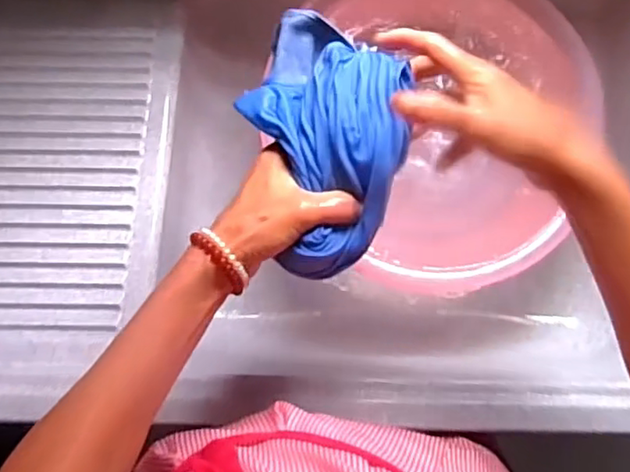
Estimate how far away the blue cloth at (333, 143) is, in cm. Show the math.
Edge pixels: (313, 10), (313, 279)
True size ≈ 18.1 cm
Size in pixels = 279 - 10 = 269 px
Focal length ≈ 620 px
Depth = focal length * true size / size in pixels = 620 * 18.1 / 269 = 41.7 cm
